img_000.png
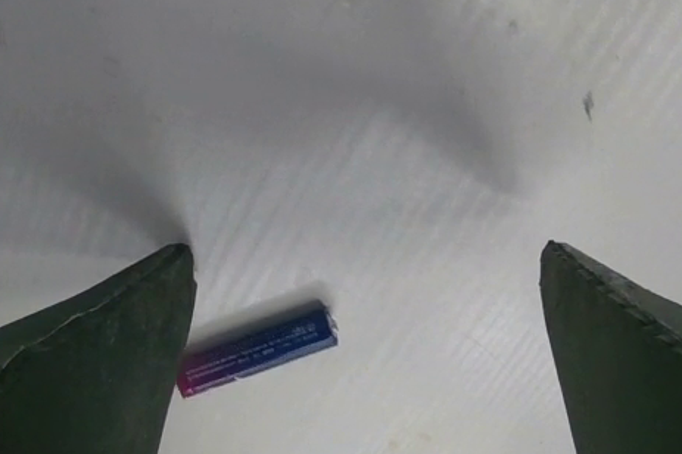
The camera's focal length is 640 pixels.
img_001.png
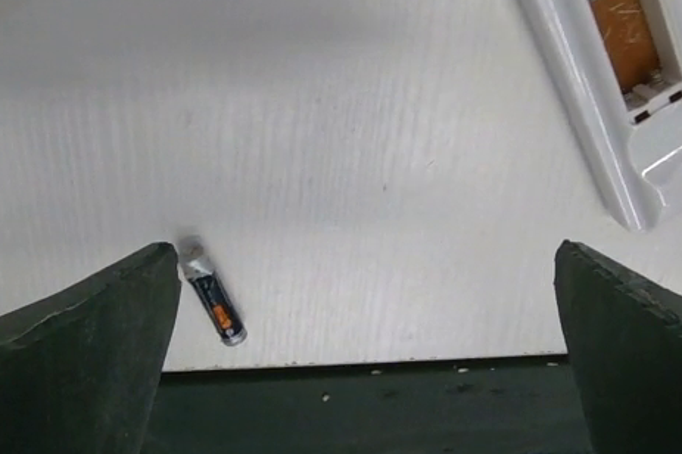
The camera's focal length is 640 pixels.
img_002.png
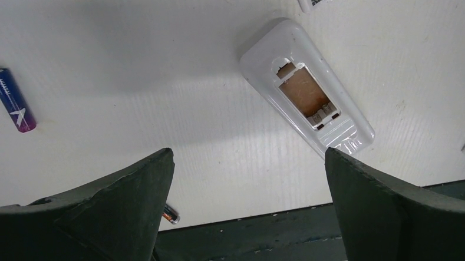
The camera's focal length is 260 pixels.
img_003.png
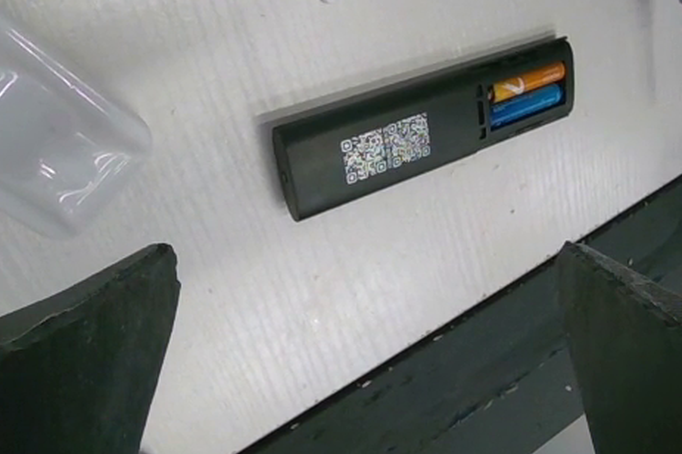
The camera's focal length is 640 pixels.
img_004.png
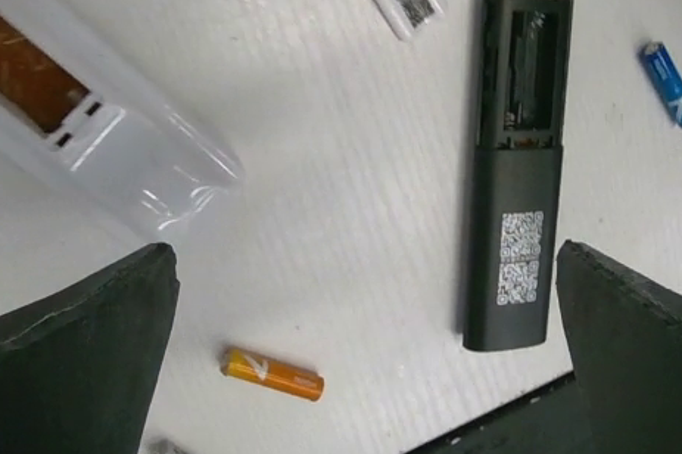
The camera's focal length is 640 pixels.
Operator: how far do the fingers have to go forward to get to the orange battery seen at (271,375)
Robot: ~2.2 cm
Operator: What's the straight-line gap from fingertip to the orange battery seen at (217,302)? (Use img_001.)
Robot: ~9.9 cm
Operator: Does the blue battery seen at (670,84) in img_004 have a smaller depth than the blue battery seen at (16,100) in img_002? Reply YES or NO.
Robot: NO
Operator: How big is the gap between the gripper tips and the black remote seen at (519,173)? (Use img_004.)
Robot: ~12.8 cm
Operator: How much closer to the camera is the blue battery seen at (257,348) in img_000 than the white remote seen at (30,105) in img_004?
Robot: 3.6 cm
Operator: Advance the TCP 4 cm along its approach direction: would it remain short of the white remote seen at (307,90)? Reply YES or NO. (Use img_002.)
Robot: YES
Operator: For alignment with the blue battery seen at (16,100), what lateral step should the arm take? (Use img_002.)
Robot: 14.8 cm left
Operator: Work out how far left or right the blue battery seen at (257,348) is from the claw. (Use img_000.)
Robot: 2.9 cm left
